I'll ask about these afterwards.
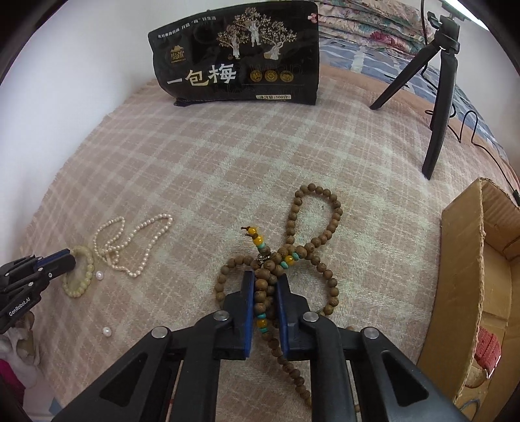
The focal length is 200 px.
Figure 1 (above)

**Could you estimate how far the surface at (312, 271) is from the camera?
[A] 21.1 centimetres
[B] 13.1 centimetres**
B

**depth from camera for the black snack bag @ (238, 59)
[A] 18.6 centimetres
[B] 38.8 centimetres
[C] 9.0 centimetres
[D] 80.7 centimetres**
A

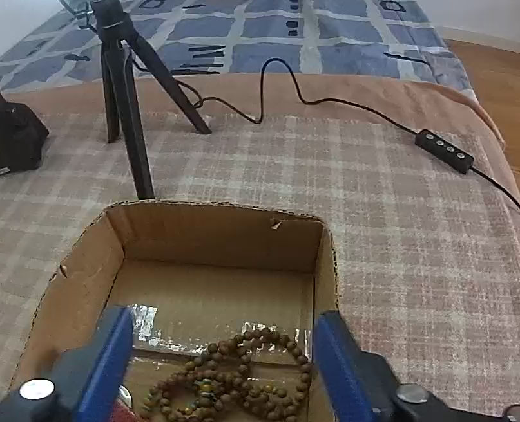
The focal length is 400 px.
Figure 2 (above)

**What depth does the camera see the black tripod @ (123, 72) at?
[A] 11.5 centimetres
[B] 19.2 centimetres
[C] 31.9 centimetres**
C

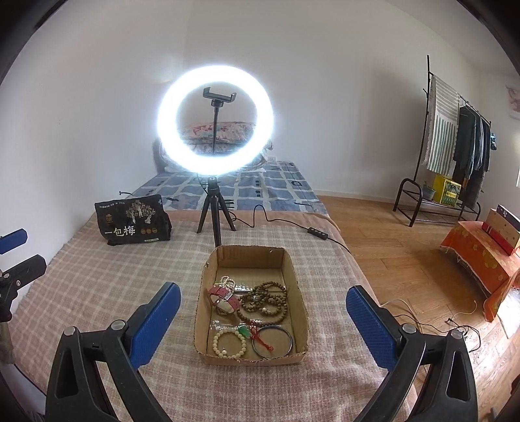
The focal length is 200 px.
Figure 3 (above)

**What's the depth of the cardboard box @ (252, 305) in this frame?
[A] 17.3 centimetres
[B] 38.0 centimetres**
B

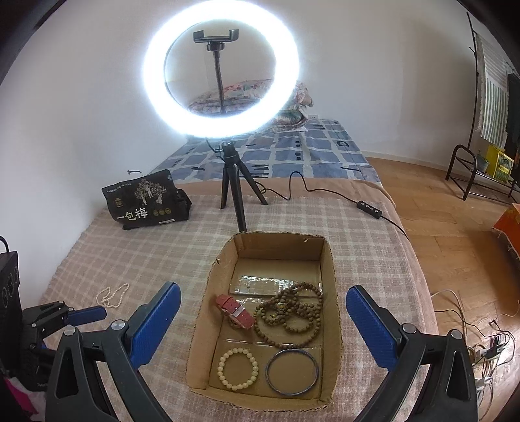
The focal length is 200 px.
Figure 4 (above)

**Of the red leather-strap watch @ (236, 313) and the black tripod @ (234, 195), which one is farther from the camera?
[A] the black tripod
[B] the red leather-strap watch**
A

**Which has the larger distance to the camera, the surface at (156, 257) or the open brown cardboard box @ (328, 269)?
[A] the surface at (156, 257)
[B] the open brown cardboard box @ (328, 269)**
A

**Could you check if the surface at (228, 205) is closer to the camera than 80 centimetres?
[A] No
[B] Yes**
B

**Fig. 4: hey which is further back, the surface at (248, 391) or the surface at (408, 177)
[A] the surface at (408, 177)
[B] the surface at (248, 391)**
A

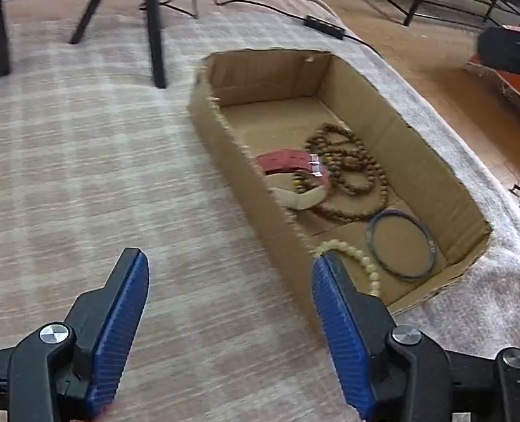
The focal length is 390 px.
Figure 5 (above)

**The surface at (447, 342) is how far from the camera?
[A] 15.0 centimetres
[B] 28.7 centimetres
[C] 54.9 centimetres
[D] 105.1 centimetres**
B

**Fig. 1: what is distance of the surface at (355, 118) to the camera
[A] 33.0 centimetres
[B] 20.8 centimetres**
B

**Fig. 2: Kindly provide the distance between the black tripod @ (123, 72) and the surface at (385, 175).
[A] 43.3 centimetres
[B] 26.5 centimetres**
B

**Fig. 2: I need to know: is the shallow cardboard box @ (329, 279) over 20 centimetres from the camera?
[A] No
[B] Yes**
B

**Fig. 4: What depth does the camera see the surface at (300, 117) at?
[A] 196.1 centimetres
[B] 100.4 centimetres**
B

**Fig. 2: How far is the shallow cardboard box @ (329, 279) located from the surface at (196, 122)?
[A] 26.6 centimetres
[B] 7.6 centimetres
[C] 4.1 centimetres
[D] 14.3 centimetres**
A

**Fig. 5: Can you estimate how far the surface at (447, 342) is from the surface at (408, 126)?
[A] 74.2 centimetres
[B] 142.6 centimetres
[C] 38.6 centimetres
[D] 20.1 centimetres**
D

